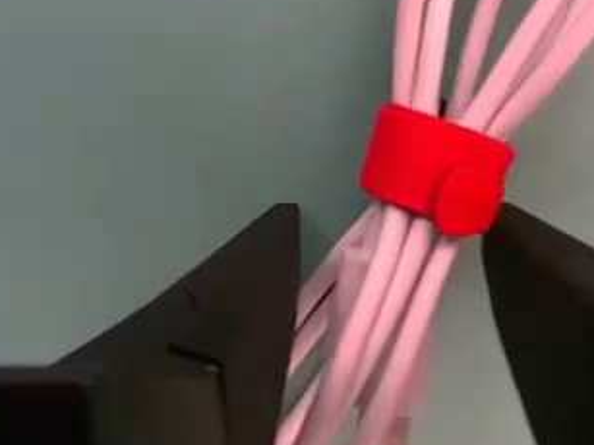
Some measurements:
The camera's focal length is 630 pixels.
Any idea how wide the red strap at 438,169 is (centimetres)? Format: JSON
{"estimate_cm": 1.3}
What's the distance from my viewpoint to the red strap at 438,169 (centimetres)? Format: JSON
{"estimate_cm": 8.3}
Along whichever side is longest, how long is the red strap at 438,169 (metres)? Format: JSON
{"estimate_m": 0.020}
